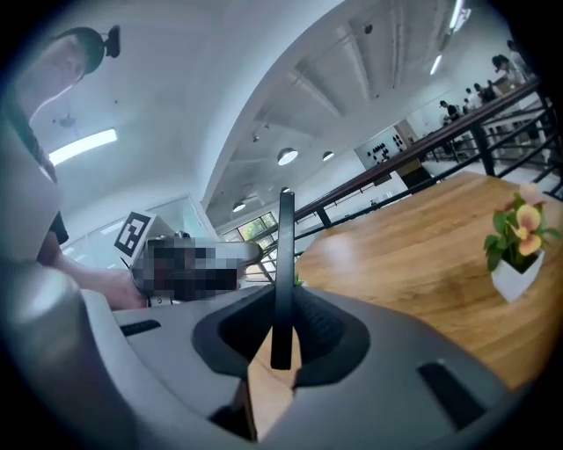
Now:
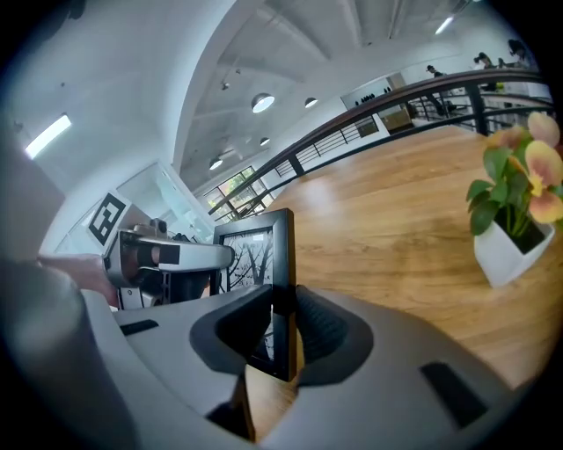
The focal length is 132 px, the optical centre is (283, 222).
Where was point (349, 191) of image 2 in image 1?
[386, 245]
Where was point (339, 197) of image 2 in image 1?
[378, 251]
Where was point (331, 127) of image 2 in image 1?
[356, 184]
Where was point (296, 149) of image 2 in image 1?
[323, 203]
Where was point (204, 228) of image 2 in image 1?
hidden
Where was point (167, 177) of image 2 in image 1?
[194, 213]
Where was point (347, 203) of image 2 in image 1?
[387, 257]
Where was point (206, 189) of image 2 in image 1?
[226, 228]
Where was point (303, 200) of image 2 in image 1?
[339, 253]
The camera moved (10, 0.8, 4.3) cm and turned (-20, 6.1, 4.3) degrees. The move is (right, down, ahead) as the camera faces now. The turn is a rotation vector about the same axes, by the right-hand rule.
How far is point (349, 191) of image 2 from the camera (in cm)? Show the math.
In image 1: (386, 245)
Lens distortion: too large to triangulate
Estimated depth ≈ 35.2 cm
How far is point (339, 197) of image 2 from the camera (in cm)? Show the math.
In image 1: (378, 251)
Lens distortion: too large to triangulate
Estimated depth ≈ 35.7 cm
